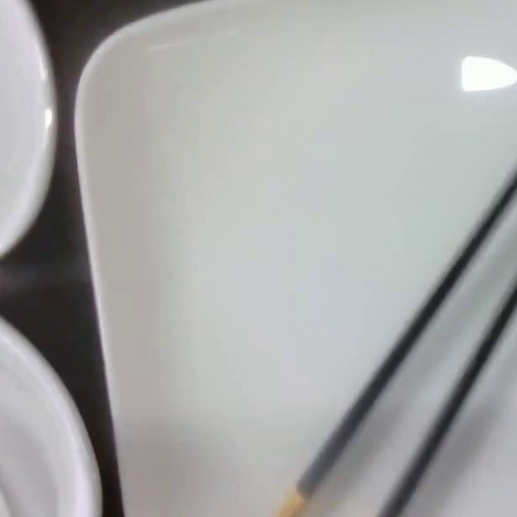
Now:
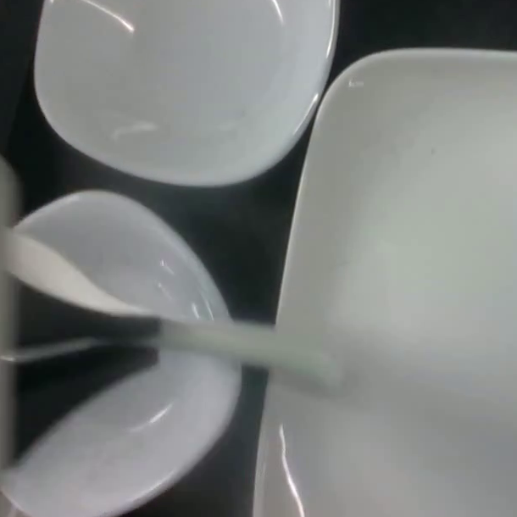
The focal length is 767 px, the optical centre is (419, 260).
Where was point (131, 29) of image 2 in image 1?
out of view
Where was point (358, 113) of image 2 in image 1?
[109, 126]
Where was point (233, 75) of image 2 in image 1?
out of view
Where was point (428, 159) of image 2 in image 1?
[210, 151]
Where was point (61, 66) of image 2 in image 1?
out of view
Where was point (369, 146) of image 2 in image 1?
[138, 159]
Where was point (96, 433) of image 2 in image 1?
out of view
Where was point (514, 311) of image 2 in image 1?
[359, 288]
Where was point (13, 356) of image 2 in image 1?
out of view
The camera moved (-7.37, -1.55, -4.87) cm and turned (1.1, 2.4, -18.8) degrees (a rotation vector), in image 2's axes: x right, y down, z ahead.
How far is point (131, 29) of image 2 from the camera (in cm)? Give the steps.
Same point in image 1: out of view, so can't triangulate
Estimated depth ~ 33.9 cm
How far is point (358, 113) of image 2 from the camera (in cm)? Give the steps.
Same point in image 1: (109, 126)
Lens distortion: small
With the camera's turn undone = (109, 126) rotated by (-1.1, -2.4, 18.8) degrees = (132, 40)
Parallax in x = 132 - 358 = -226 px
Pixels from centre = 132 - 419 = -287 px
Depth = (focal length * move right - pixels from centre * move ahead) / parallax = (767 * (-7.37) - (-287) * (-4.87)) / (-226) = (-5652.79 - 1397.69) / (-226) = -7050.48 / (-226) = 31.2 cm
